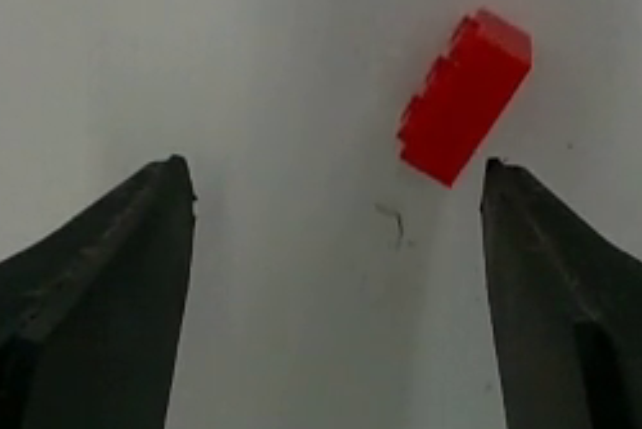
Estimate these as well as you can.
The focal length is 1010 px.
Lengthwise, the small red lego comes in at around 2.7cm.
The width of the small red lego is 1.2cm.
From where the picture was taken, the small red lego is about 15.3cm away.
